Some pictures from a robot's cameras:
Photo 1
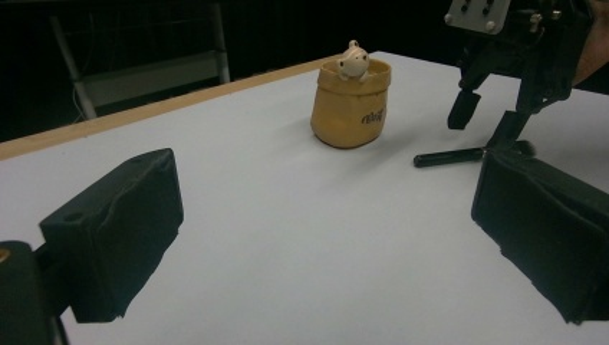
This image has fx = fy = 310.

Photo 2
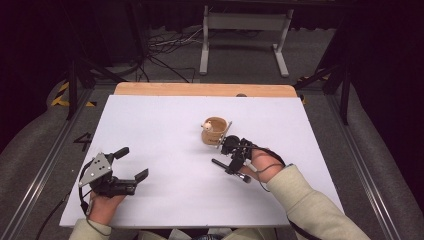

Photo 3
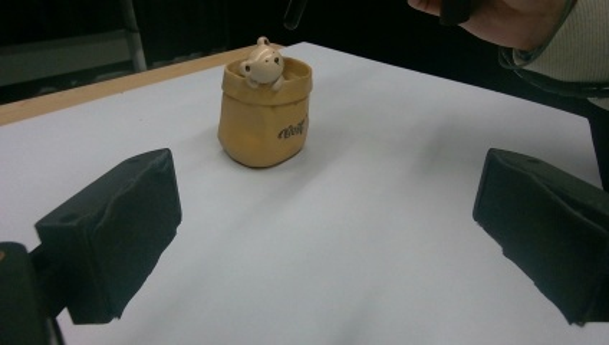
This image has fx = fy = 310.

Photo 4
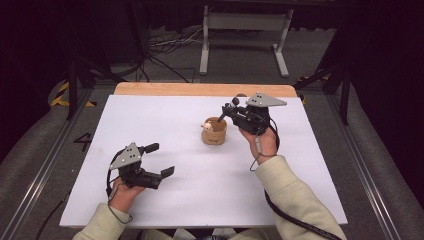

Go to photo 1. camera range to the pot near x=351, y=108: 314 millimetres
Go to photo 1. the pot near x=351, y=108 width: 76 millimetres
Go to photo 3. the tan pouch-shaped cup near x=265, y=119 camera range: 254 millimetres
